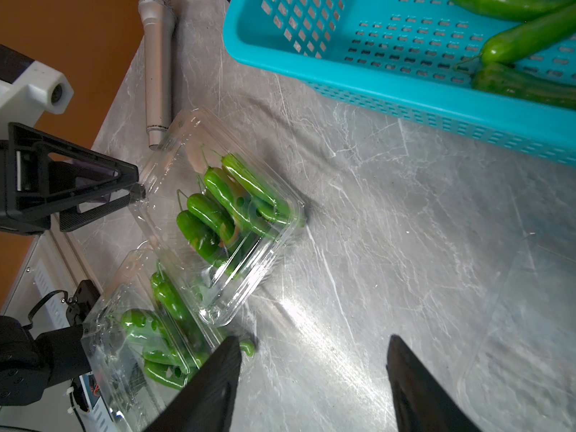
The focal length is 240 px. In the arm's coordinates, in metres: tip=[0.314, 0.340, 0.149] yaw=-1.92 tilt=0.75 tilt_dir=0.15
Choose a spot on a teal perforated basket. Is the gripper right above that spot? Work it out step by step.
Teal perforated basket: pixel (422, 100)
Spot straight below the gripper: (374, 298)
Gap right in the picture: about 0.046 m
Gap up in the picture: about 0.104 m
Picture right, in the arm's axes = (cos(yaw), sin(yaw)) = (cos(-1.92), sin(-1.92)) = (-0.342, -0.940)
Picture up, in the arm's axes = (-sin(yaw), cos(yaw)) = (0.940, -0.342)
Move = gap right * picture right + gap up * picture up = 0.046 * (-0.342, -0.940) + 0.104 * (0.940, -0.342) = (0.082, -0.079) m
Goal = tip + move = (0.314, 0.340) + (0.082, -0.079) = (0.396, 0.261) m
Distance to move = sqrt(0.082^2 + (-0.079)^2) = 0.114 m
Lined up (within 0.02 m)? 0.114 >= 0.02, so no
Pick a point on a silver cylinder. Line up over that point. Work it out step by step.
Silver cylinder: pixel (158, 75)
Spot straight below the gripper: (374, 298)
Gap right in the picture: about -0.287 m
Gap up in the picture: about 0.272 m
Picture right, in the arm's axes = (cos(yaw), sin(yaw)) = (cos(-1.92), sin(-1.92)) = (-0.342, -0.940)
Picture up, in the arm's axes = (-sin(yaw), cos(yaw)) = (0.940, -0.342)
Move = gap right * picture right + gap up * picture up = -0.287 * (-0.342, -0.940) + 0.272 * (0.940, -0.342) = (0.354, 0.177) m
Goal = tip + move = (0.314, 0.340) + (0.354, 0.177) = (0.668, 0.517) m
Distance to move = sqrt(0.354^2 + 0.177^2) = 0.396 m
Already lined up (within 0.02 m)? 0.396 >= 0.02, so no
